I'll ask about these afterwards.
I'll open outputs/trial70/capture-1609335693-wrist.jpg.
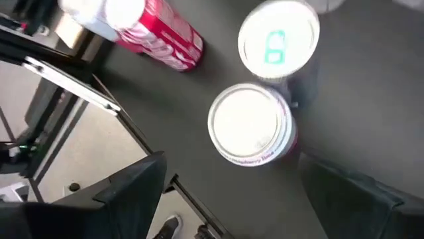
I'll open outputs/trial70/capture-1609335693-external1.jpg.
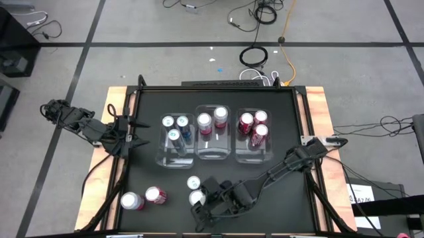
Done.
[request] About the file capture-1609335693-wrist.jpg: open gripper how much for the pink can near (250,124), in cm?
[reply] 6.3 centimetres or so.
